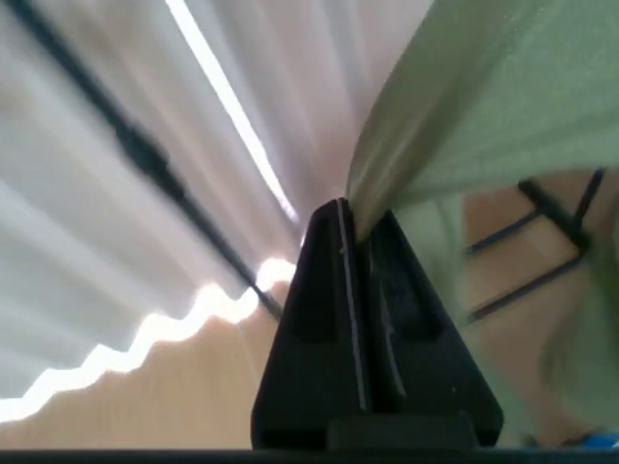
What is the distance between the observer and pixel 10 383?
1.036 m

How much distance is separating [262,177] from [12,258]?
47.8 cm

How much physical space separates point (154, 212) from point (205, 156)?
0.499ft

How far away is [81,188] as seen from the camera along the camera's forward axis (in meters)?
0.709

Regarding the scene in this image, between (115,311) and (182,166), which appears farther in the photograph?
(115,311)

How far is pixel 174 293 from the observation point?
3.343ft

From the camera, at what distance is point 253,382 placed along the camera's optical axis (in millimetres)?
1067

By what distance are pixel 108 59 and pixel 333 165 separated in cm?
46.0

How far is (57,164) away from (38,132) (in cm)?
6.4

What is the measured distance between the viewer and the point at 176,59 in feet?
1.926

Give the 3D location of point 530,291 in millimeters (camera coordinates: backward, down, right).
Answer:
(-1005, 147, 541)

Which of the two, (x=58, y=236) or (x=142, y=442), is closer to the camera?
(x=58, y=236)

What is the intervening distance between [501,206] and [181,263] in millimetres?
842

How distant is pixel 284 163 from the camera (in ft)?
2.665

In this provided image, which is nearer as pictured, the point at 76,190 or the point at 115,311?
the point at 76,190

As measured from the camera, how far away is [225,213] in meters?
0.885

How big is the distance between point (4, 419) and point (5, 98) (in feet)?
3.410

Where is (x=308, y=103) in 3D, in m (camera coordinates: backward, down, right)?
(-0.742, -0.228, -0.001)

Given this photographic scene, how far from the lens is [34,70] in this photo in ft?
1.772

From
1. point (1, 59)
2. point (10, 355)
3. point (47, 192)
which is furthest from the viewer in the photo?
point (10, 355)

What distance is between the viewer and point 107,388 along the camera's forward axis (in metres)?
1.163

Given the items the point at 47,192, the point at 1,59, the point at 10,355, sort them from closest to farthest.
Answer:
the point at 1,59
the point at 47,192
the point at 10,355

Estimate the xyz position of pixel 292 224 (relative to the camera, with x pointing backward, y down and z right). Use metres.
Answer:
(-0.965, -0.017, -0.040)
